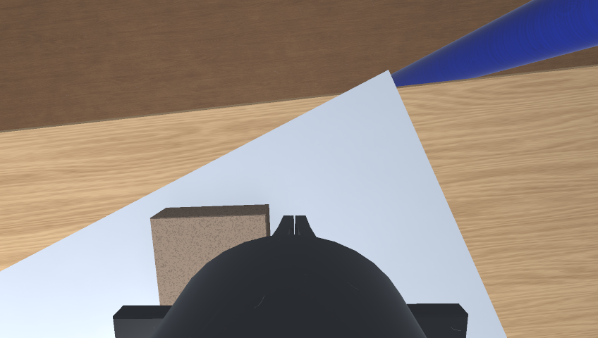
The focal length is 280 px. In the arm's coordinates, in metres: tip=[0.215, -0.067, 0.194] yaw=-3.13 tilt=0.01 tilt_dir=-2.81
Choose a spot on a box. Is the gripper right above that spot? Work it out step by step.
Box: pixel (199, 240)
Where the gripper would land: (294, 189)
Gap right in the image ≈ -0.083 m
Gap up in the image ≈ -0.038 m
Image right, in the arm's axes = (cos(yaw), sin(yaw)) = (cos(-3.13), sin(-3.13)) = (-1.000, -0.012)
Image up, in the arm's axes = (-sin(yaw), cos(yaw)) = (0.012, -1.000)
Move = gap right * image right + gap up * image up = -0.083 * (-1.000, -0.012) + (-0.038) * (0.012, -1.000) = (0.083, 0.039) m
New position = tip + move = (0.215, -0.067) + (0.083, 0.039) = (0.298, -0.028) m
Distance to move = sqrt(0.083^2 + 0.039^2) = 0.092 m
Lined up (within 0.02 m)? 0.092 >= 0.02, so no
